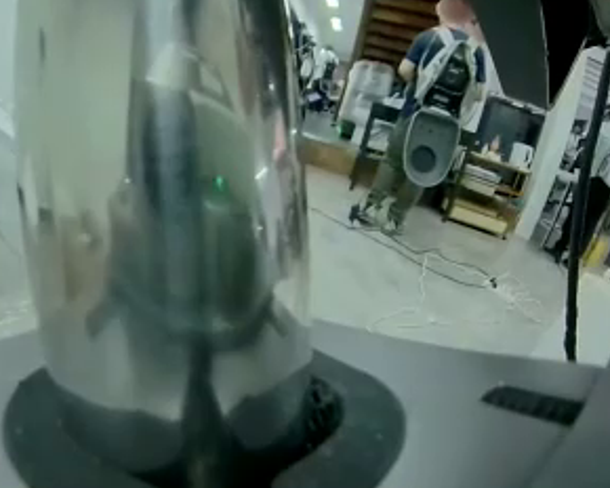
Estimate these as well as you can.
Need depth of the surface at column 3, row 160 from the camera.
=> Approximately 72.3 centimeters.
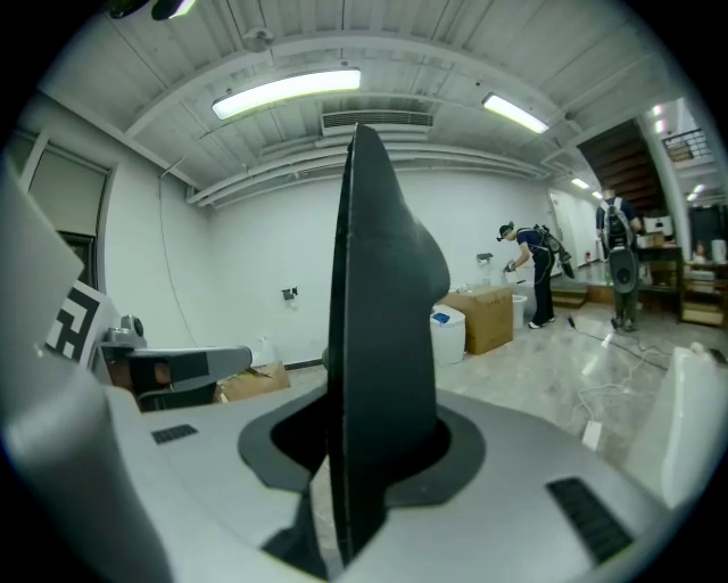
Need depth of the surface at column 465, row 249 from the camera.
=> Approximately 231.3 centimeters.
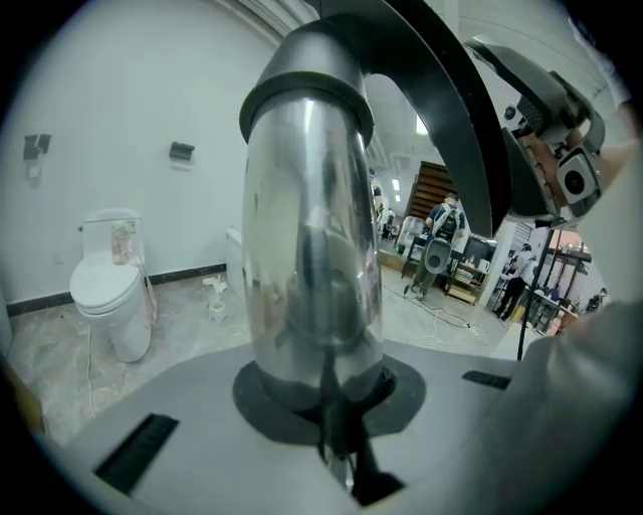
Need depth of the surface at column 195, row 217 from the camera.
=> Approximately 101.9 centimeters.
